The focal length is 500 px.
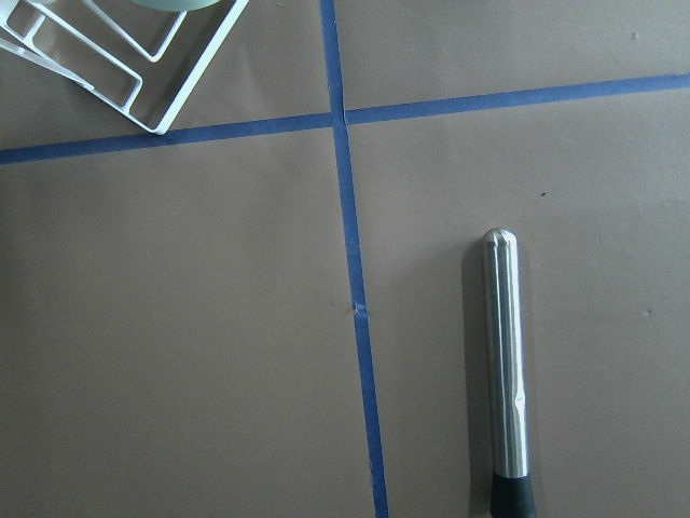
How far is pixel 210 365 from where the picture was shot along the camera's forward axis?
0.361 metres

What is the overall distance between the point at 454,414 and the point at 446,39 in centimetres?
26.2

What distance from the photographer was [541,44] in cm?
33.8

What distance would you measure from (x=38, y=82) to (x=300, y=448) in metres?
0.314

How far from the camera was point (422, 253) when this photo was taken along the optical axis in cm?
35.2

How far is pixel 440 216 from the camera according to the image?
1.146ft

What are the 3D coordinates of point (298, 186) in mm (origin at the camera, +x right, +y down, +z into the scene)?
(-33, -53, 348)

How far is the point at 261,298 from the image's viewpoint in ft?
1.168

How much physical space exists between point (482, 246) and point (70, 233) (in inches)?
11.34

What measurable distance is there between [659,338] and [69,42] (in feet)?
1.504

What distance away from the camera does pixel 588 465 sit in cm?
36.9

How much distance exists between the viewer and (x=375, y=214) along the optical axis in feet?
1.147

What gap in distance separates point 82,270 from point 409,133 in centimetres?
24.8

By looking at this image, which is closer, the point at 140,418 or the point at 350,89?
the point at 350,89

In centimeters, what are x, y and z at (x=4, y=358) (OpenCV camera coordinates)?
(-24.5, 7.0, 35.9)

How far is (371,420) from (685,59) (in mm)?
331

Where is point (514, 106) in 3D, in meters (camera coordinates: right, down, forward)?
(0.116, -0.106, 0.342)

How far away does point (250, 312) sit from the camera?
1.171ft

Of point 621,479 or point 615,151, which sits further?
point 621,479

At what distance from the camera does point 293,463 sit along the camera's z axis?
14.50 inches
